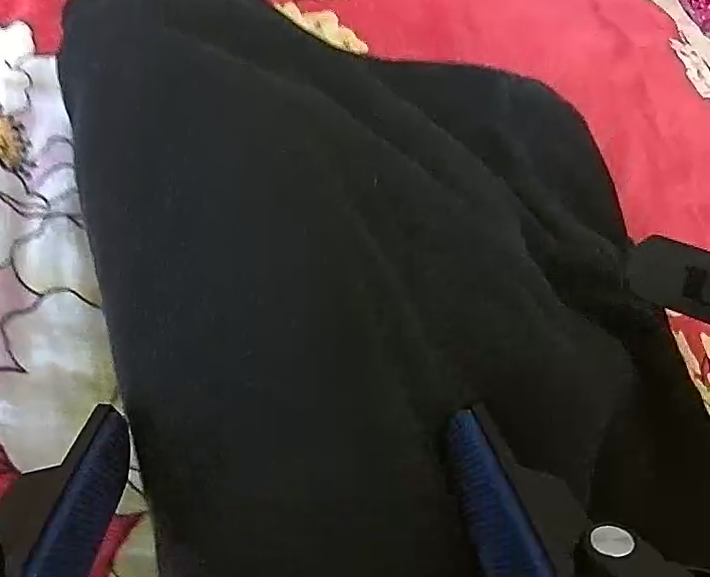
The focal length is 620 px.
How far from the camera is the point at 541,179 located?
0.19m

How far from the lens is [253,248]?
125mm

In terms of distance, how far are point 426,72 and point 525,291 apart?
102 mm

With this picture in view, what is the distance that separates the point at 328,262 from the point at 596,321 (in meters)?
0.08

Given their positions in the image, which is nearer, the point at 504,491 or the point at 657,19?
the point at 504,491

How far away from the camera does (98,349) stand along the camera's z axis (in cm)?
16.6

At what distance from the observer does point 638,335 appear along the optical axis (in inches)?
6.46

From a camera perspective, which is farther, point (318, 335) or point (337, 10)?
point (337, 10)

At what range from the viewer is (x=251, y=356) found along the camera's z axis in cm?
11.6

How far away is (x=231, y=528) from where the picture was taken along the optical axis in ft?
0.34

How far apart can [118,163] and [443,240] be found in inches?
3.13

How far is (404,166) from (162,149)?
0.06 meters

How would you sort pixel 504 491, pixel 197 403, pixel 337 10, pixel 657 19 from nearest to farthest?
1. pixel 504 491
2. pixel 197 403
3. pixel 337 10
4. pixel 657 19

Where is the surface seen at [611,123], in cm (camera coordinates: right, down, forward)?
(16.8, -10.4, 36.6)

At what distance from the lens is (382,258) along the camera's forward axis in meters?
0.13

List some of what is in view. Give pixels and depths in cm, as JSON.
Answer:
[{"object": "black garment", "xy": [337, 281], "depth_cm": 12.4}]

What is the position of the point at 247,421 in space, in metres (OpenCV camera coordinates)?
(-0.020, 0.025, 0.111)

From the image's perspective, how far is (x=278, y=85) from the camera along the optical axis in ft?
0.51
